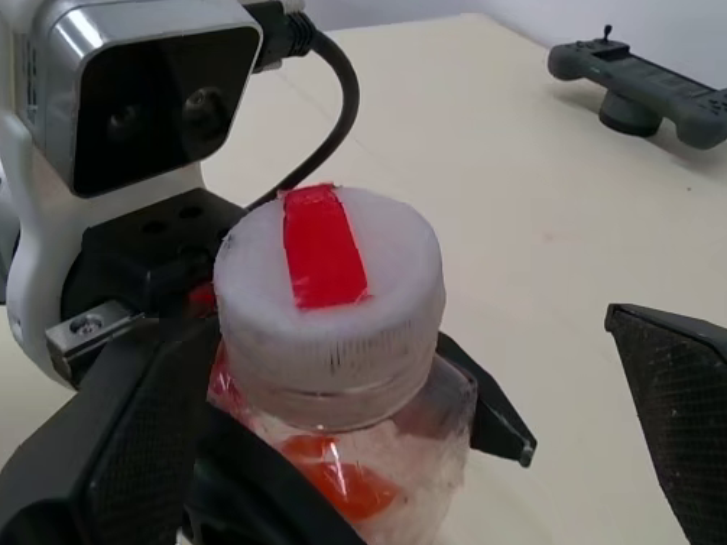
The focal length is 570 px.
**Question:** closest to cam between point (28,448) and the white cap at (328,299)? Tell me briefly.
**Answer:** Point (28,448) is the nearer one.

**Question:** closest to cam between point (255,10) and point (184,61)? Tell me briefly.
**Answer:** Point (184,61) is the nearer one.

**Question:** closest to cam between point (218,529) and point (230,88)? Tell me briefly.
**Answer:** Point (218,529) is the nearer one.

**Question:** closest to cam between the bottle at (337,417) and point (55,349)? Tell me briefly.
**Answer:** The bottle at (337,417) is the nearer one.

